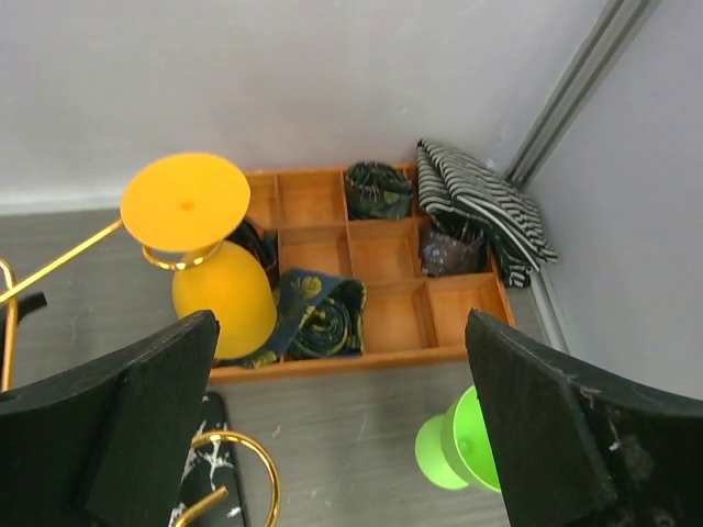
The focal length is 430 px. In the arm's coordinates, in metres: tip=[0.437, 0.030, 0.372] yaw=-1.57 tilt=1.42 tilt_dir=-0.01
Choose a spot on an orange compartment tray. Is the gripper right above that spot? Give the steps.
Orange compartment tray: pixel (385, 356)
Going straight down, the gripper lands at: (324, 458)
Error right in the picture: about 0.061 m
Error up in the picture: about 0.093 m
Picture right, in the arm's axes = (cos(yaw), sin(yaw)) = (cos(-1.57), sin(-1.57)) = (0.001, -1.000)
Picture up, in the arm's axes = (-sin(yaw), cos(yaw)) = (1.000, 0.001)
Move = error right * picture right + error up * picture up = 0.061 * (0.001, -1.000) + 0.093 * (1.000, 0.001) = (0.093, -0.061) m
Goal = tip + move = (0.437, 0.030) + (0.093, -0.061) = (0.530, -0.031) m
Distance to move = sqrt(0.093^2 + (-0.061)^2) = 0.111 m
Lined up (within 0.02 m)? 0.111 >= 0.02, so no
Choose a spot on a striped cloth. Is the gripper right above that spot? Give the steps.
Striped cloth: pixel (483, 210)
Going straight down, the gripper lands at: (324, 458)
Error right in the picture: about 0.172 m
Error up in the picture: about 0.245 m
Picture right, in the arm's axes = (cos(yaw), sin(yaw)) = (cos(-1.57), sin(-1.57)) = (0.001, -1.000)
Picture up, in the arm's axes = (-sin(yaw), cos(yaw)) = (1.000, 0.001)
Move = error right * picture right + error up * picture up = 0.172 * (0.001, -1.000) + 0.245 * (1.000, 0.001) = (0.245, -0.172) m
Goal = tip + move = (0.437, 0.030) + (0.245, -0.172) = (0.682, -0.142) m
Distance to move = sqrt(0.245^2 + (-0.172)^2) = 0.299 m
Lined up (within 0.02 m)? 0.299 >= 0.02, so no
